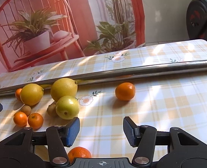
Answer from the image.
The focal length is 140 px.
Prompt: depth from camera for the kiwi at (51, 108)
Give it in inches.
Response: approx. 10.8 in

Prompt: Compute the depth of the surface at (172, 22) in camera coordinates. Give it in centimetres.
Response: approx. 117.2 cm

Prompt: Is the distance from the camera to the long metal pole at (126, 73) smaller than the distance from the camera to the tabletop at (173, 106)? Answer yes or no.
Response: no

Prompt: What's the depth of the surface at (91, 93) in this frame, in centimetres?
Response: approx. 31.5 cm

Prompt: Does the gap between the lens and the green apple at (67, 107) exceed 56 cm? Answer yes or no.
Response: no

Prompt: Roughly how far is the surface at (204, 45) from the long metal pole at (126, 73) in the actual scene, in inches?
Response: approx. 12.2 in

